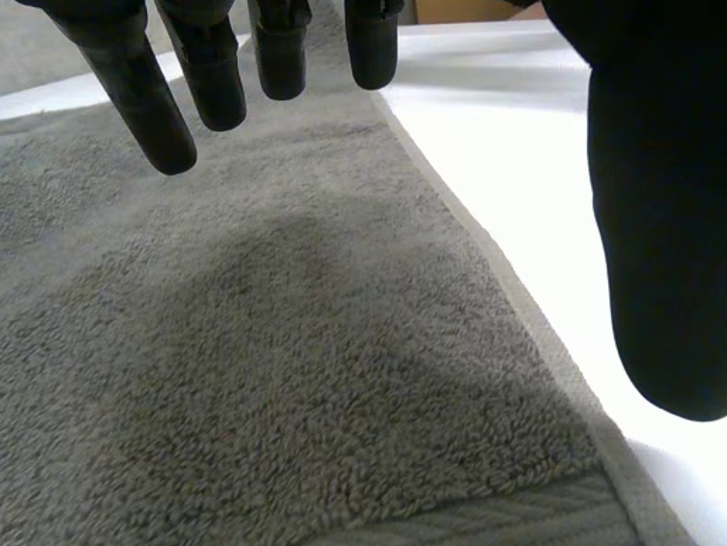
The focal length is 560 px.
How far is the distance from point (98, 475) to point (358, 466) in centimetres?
5.4

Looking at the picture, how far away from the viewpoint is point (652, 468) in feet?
0.335

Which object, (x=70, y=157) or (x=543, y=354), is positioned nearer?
(x=543, y=354)

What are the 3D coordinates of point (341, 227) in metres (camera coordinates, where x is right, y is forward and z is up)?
(-0.007, 0.198, 0.016)

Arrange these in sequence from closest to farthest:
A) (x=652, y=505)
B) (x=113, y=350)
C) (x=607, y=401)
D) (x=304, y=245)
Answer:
(x=652, y=505) < (x=607, y=401) < (x=113, y=350) < (x=304, y=245)

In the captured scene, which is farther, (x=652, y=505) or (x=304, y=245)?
(x=304, y=245)

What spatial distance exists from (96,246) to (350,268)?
0.100 metres

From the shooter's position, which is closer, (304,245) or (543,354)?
(543,354)

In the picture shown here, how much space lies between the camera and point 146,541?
100 mm

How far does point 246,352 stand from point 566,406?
0.079m

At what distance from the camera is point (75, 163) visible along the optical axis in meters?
0.278

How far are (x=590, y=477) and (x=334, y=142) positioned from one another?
8.25 inches

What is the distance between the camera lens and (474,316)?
0.145 m

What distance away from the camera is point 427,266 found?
168 mm

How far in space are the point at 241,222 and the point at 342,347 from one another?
90mm

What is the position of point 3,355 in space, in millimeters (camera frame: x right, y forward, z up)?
(-99, 156, -23)

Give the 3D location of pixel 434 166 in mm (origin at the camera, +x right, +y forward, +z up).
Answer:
(32, 247, 47)

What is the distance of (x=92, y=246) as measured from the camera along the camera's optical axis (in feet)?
0.684

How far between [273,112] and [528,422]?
0.876ft

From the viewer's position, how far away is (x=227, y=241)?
7.87 inches

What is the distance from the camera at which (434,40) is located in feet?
1.826

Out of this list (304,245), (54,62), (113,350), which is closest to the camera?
(113,350)

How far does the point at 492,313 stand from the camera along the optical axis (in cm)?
14.6
